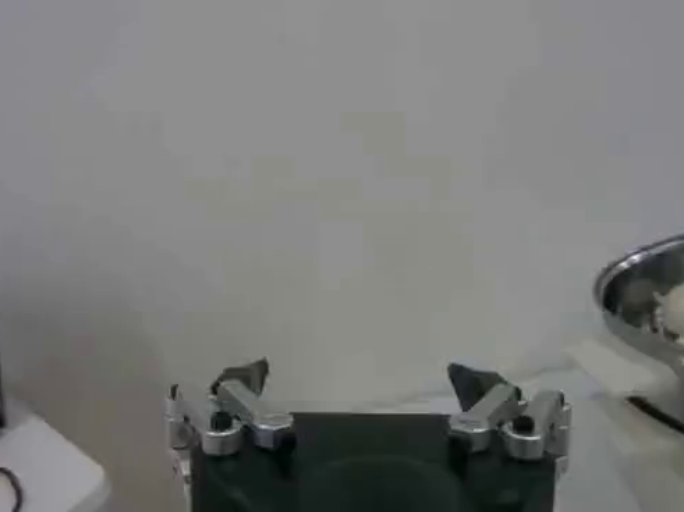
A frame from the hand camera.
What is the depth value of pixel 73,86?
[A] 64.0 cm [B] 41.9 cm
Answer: A
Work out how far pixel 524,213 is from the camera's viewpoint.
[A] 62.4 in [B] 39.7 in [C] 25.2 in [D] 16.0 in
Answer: C
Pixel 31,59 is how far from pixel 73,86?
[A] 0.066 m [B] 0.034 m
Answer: A
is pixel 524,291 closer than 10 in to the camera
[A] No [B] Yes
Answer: A
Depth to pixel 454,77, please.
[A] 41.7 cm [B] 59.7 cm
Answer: B
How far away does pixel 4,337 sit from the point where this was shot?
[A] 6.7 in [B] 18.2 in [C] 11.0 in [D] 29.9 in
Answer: D
